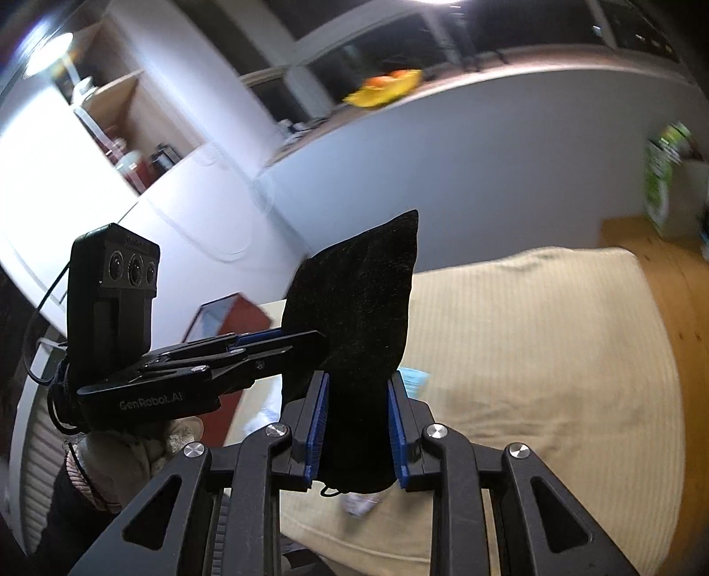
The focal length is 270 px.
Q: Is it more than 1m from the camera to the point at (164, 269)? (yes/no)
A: no
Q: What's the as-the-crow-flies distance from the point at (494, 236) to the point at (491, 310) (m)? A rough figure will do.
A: 0.50m
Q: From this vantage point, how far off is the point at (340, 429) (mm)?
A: 118mm
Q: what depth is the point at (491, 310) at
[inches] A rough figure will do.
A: 12in
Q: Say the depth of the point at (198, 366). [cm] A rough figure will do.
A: 10cm
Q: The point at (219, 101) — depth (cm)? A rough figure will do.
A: 63cm
